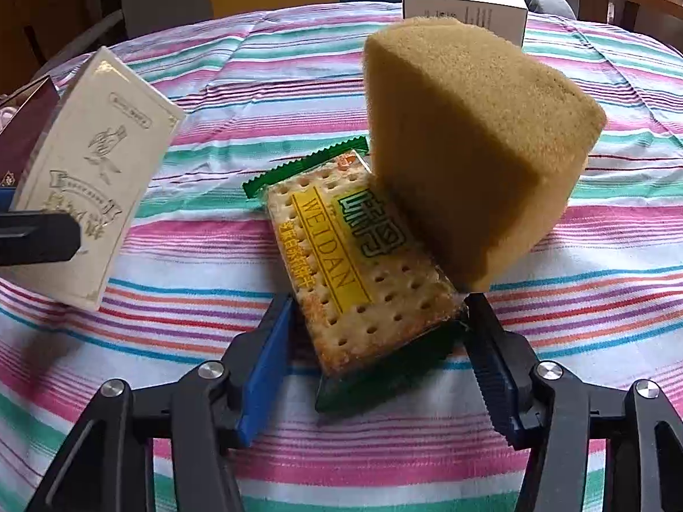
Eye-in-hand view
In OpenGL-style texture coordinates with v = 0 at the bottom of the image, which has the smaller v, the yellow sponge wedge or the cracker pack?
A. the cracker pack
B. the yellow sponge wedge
A. the cracker pack
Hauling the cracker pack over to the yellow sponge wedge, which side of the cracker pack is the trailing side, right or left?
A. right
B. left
B. left
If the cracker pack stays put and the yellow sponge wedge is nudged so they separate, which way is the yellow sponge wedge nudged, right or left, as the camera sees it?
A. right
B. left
A. right
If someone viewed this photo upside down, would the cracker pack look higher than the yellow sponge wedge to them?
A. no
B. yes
B. yes
